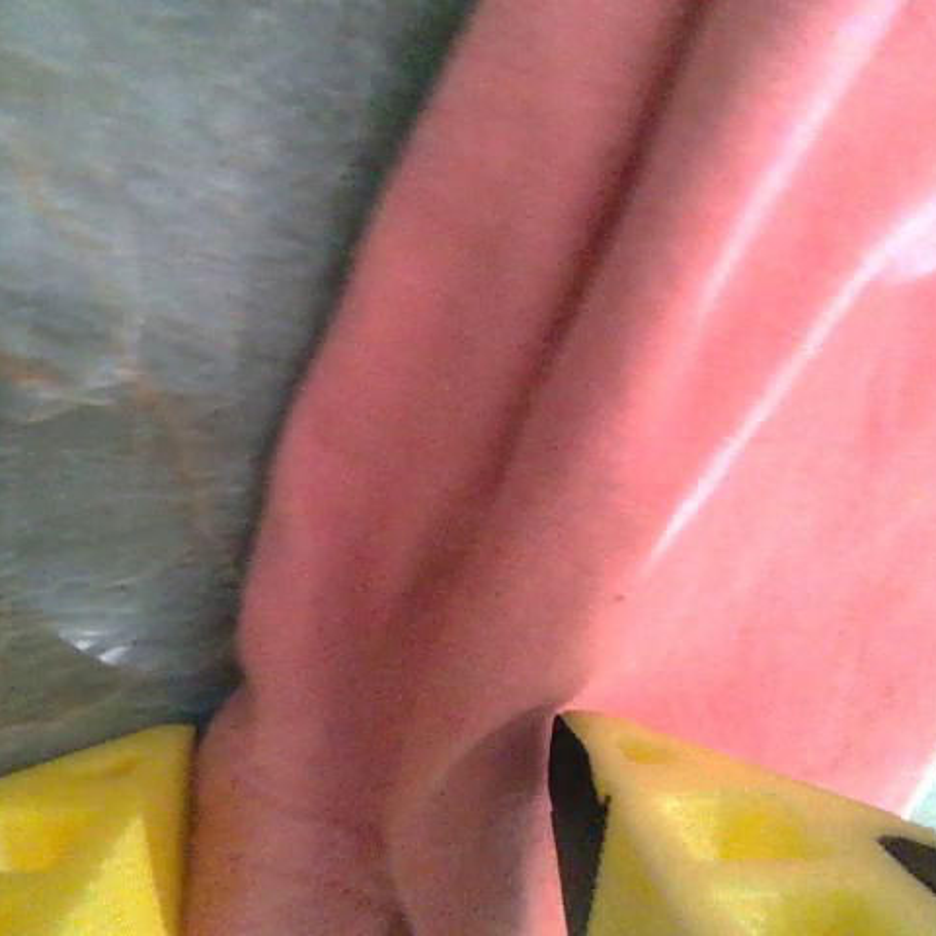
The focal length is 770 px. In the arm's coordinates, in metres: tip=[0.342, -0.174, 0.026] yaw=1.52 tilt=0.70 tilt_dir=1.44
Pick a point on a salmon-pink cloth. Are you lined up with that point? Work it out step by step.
Salmon-pink cloth: at (648, 428)
Spot straight below the gripper: (386, 753)
Error right in the image ≈ 0.035 m
Error up in the image ≈ 0.036 m
Image right, in the arm's axes = (cos(yaw), sin(yaw)) = (cos(1.52), sin(1.52)) = (0.051, 0.999)
Image up, in the arm's axes = (-sin(yaw), cos(yaw)) = (-0.999, 0.051)
Move = error right × image right + error up × image up = 0.035 × (0.051, 0.999) + 0.036 × (-0.999, 0.051) = (-0.034, 0.037) m
Target = tip + move = (0.342, -0.174) + (-0.034, 0.037) = (0.308, -0.137) m
Length of the move = √((-0.034)² + 0.037²) = 0.050 m
Lined up (within 0.02 m)? 0.050 ≥ 0.02, so no
